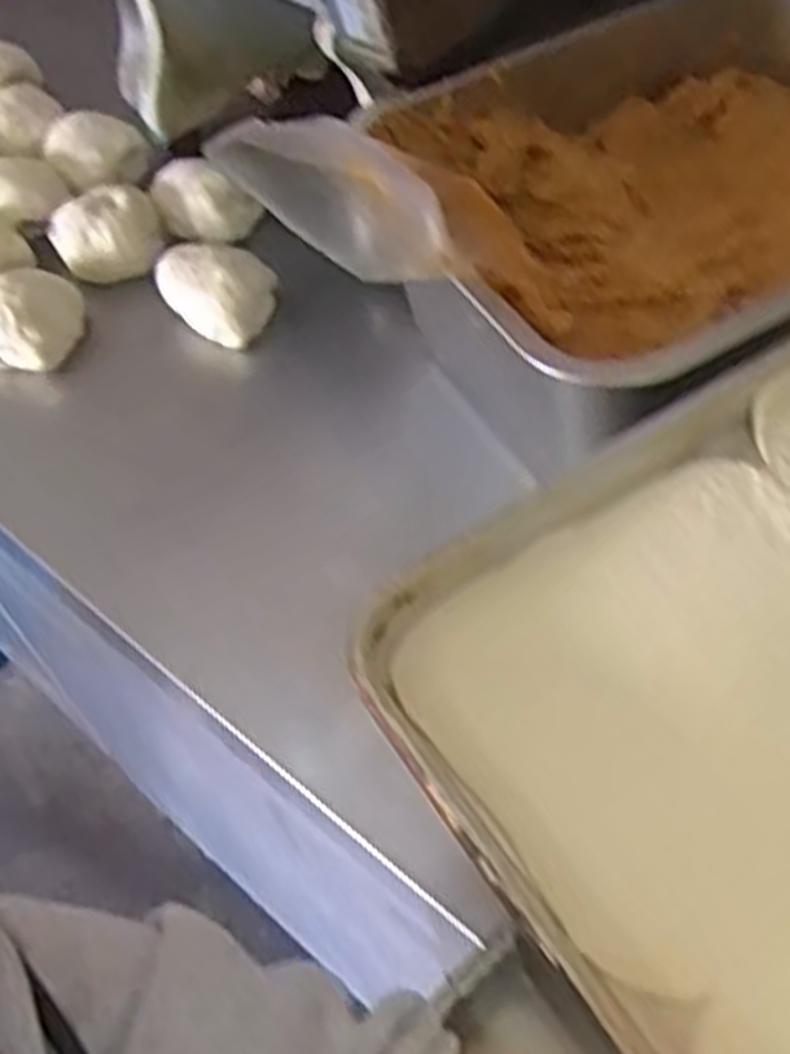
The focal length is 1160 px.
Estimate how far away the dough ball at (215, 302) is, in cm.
74.5
